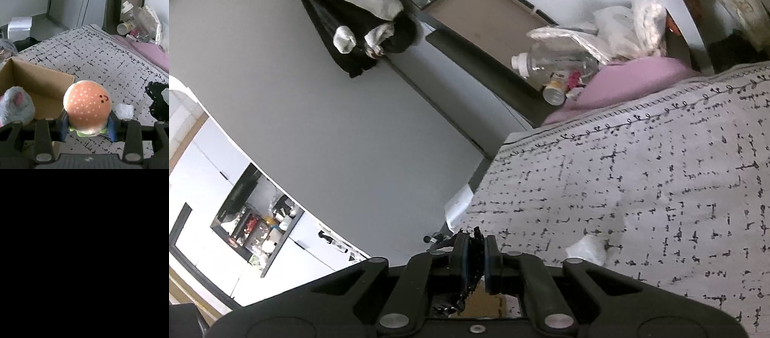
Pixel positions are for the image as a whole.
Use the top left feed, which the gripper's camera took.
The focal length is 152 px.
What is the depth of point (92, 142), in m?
0.301
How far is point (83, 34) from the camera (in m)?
0.570
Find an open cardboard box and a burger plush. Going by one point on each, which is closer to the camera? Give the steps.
Open cardboard box: at (41, 81), depth ≈ 31.6 cm
Burger plush: at (87, 103), depth ≈ 11.9 cm
Depths: 11.9 < 31.6
Answer: burger plush
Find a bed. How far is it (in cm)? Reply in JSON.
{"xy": [110, 62], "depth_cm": 49.1}
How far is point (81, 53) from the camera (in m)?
0.490
